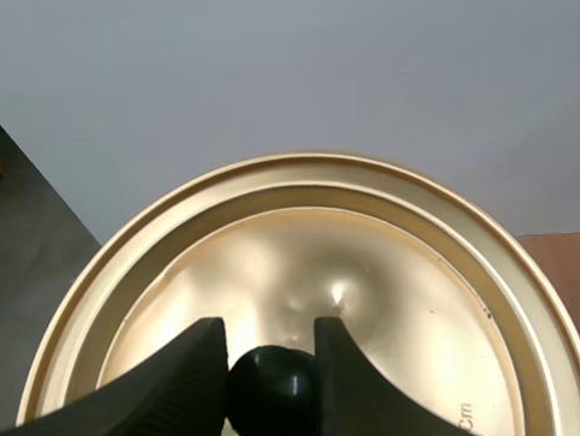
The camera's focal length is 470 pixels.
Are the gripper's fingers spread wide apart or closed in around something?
Closed in around something
Is the lid at (408,280) out past 10 inches from the camera?
no
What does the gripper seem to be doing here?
It seems to be gripping a round black knob, perhaps to lift or place the thing it belongs to.
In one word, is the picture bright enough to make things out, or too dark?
Bright
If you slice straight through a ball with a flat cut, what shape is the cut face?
The cut face is always a circle.
